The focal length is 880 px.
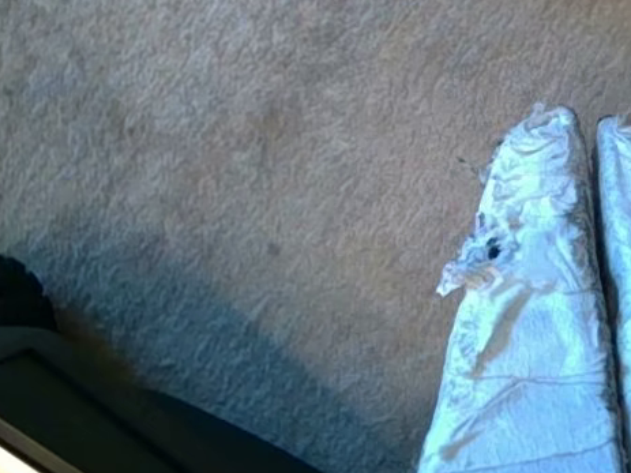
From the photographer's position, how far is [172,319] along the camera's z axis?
2.011 ft

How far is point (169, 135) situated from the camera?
58.6 centimetres

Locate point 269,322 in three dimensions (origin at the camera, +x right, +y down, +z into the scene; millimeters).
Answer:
(-27, 56, 599)

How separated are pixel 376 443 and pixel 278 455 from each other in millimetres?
79

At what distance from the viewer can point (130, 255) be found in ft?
1.999

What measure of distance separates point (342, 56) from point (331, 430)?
248 millimetres

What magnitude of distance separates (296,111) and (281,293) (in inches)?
4.71

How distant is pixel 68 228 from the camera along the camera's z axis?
61.5cm

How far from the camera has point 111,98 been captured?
0.589 m

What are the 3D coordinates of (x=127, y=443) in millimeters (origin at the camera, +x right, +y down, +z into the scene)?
(-77, 88, 403)

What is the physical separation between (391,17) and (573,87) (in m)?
0.120

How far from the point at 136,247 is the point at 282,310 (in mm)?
102

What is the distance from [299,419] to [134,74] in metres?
0.248

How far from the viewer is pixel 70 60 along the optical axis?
1.934 feet

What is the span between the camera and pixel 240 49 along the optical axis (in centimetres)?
56.4

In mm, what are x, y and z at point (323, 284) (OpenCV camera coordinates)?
(7, 31, 584)

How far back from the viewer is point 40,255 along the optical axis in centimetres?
62.3

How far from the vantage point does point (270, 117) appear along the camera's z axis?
22.39 inches
